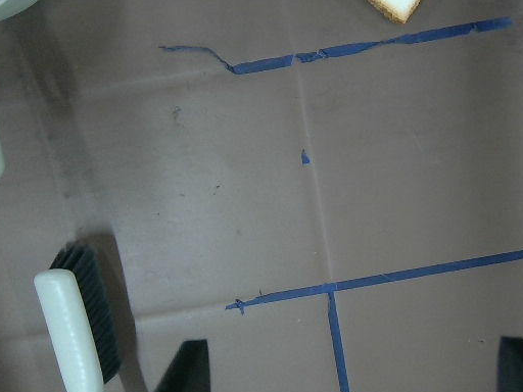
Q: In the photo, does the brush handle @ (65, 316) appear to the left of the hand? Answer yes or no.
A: Yes.
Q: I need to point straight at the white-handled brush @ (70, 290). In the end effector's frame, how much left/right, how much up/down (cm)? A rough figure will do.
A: left by 24, then down by 8
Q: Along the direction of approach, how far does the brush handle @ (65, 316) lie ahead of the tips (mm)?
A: 270
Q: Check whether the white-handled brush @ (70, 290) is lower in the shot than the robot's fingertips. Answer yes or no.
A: No.
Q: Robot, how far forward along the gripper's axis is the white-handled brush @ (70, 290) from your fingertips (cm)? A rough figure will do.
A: 27
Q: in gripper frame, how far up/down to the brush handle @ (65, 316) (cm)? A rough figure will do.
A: down by 10
